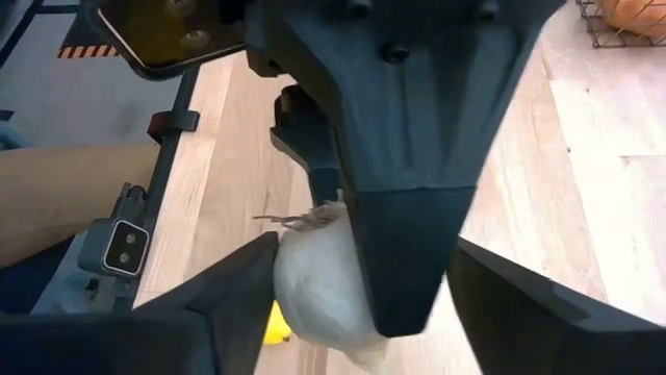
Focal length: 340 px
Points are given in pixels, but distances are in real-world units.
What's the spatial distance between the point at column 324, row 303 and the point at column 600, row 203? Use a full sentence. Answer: As the crow flies, the point at column 324, row 303 to the point at column 600, row 203 is 340 mm.
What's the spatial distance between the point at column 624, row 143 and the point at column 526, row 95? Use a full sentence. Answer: As the crow flies, the point at column 624, row 143 to the point at column 526, row 95 is 105 mm.
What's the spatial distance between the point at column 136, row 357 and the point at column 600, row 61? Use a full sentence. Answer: As the crow flies, the point at column 136, row 357 to the point at column 600, row 61 is 500 mm.
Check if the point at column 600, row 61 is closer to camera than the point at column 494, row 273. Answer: no
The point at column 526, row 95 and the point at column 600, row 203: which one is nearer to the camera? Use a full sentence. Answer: Depth-wise, of the point at column 526, row 95 and the point at column 600, row 203, the nearer is the point at column 600, row 203.
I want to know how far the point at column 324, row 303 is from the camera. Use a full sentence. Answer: The estimated depth of the point at column 324, row 303 from the camera is 86 mm.
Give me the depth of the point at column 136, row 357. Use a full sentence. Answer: From the lens, the point at column 136, row 357 is about 40 mm away.
